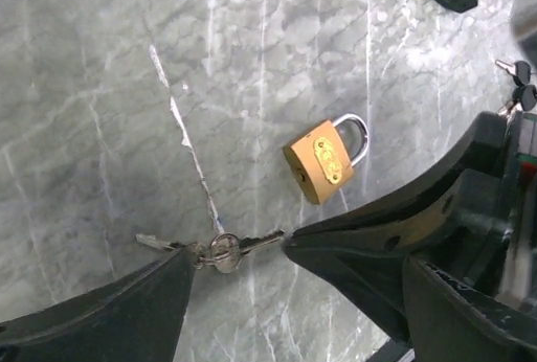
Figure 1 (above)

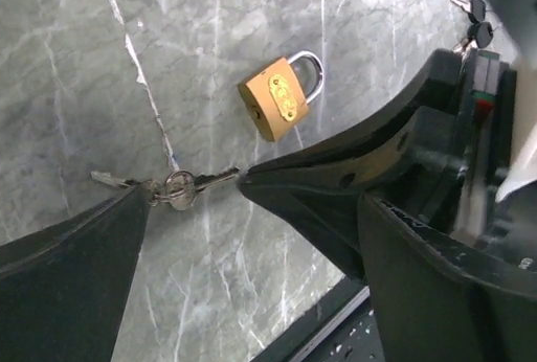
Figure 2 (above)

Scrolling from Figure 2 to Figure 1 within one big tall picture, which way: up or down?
Up
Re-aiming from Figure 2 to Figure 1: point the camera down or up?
Up
